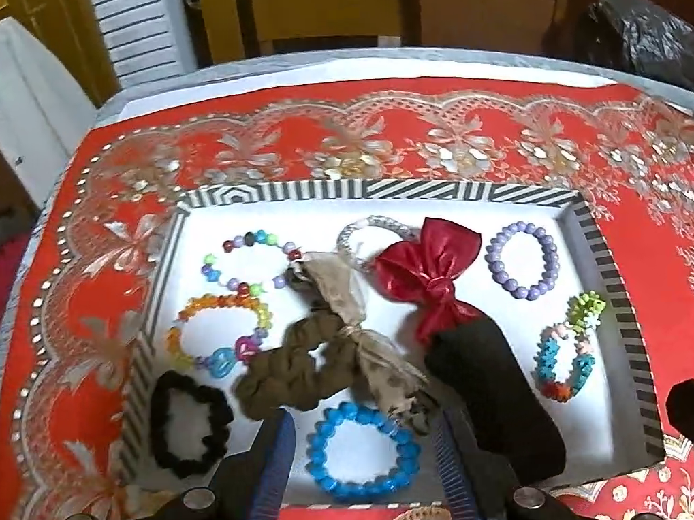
Should I advise someone starting from the red bow to search to the left in the image for the black scrunchie seen at (170, 381)? yes
Switching this landscape shot to portrait by rotating it 90 degrees to the right, is the red bow below or above the black scrunchie seen at (170, 381)? below
Which side edge of the image is the white tray seen at (609, 427) close to, left or right? right
